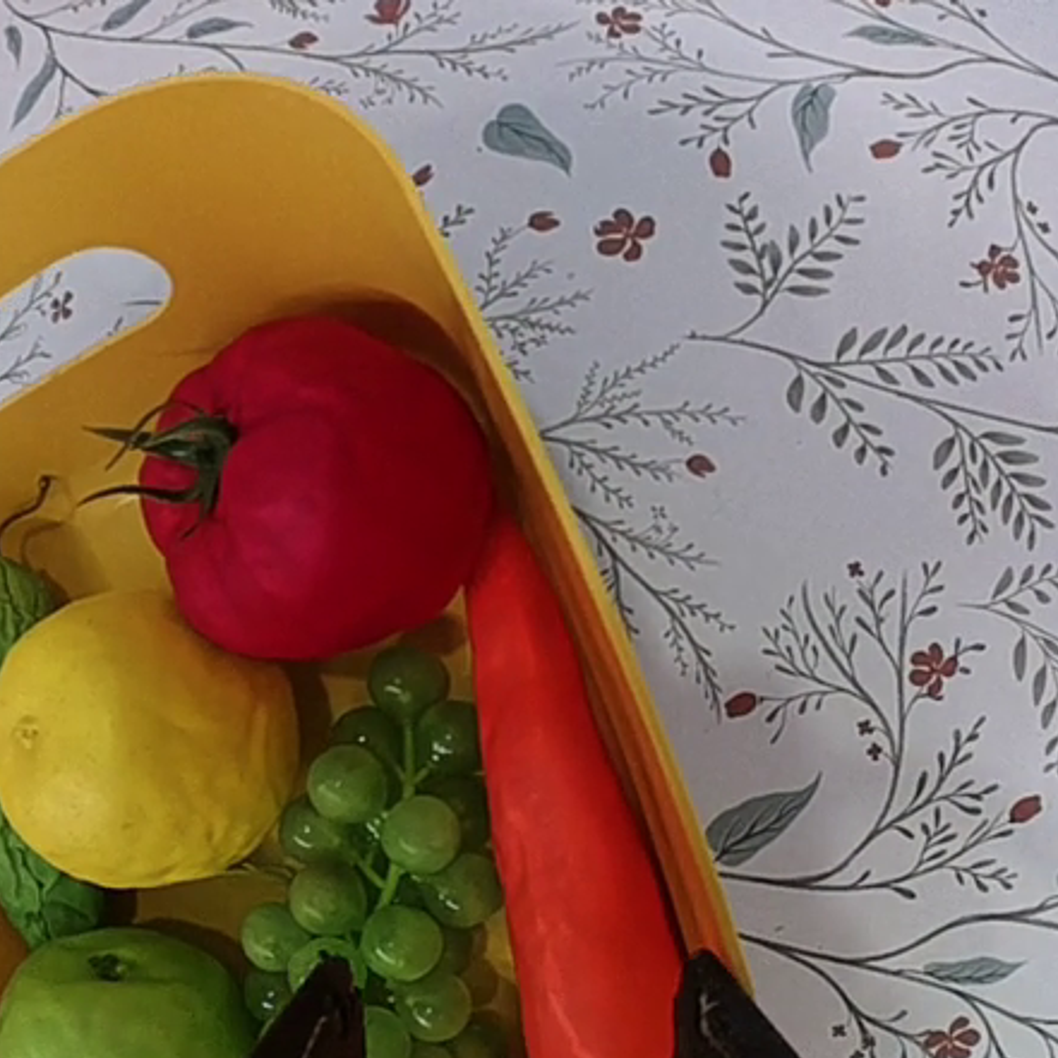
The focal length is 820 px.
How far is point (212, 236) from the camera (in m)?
0.150
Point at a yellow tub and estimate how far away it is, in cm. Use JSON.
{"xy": [269, 202], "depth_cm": 14.0}
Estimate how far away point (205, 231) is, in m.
0.148
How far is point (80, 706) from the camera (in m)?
0.152
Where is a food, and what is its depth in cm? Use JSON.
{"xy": [313, 454], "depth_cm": 14.4}
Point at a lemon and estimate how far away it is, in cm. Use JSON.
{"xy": [142, 742], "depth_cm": 15.4}
